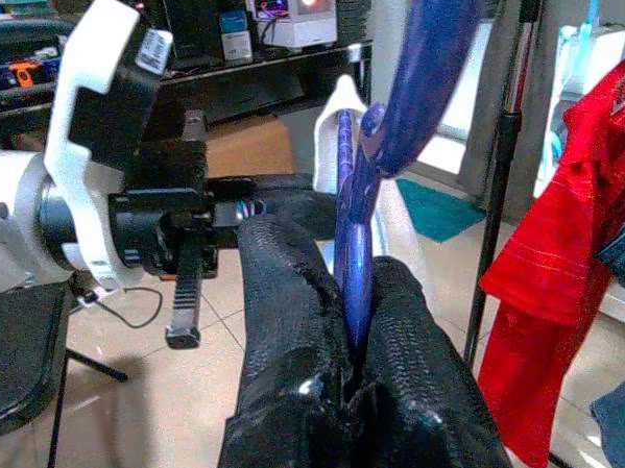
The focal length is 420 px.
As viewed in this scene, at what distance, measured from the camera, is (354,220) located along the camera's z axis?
75 mm

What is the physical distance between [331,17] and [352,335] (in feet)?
4.853

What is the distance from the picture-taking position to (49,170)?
5.19 inches

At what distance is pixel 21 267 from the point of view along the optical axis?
17.9 cm

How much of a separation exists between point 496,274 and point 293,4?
3.623 ft

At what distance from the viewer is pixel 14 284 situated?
18.2 cm

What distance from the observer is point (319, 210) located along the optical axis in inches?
7.20

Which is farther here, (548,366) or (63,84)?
(548,366)

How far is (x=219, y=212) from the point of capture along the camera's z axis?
0.181 metres

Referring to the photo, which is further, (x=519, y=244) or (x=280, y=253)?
(x=519, y=244)

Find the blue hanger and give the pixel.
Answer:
(367, 234)

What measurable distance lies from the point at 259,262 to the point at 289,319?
0.017 meters

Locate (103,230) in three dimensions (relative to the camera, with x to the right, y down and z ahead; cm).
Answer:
(-7.5, -0.1, 15.1)

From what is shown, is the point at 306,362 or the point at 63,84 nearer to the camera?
the point at 306,362

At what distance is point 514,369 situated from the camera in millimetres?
609

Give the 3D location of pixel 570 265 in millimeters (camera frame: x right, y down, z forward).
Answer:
(298, 36, 490)

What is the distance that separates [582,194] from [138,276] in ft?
1.576

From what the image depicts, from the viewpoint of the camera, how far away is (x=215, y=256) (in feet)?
0.622
